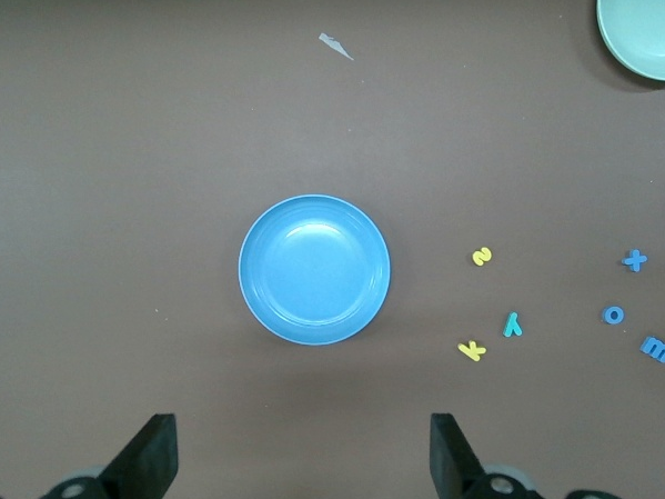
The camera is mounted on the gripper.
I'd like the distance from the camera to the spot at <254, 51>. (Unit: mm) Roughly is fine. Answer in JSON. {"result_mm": 572}
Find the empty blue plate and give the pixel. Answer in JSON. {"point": [314, 269]}
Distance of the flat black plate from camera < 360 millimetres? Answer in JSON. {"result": null}
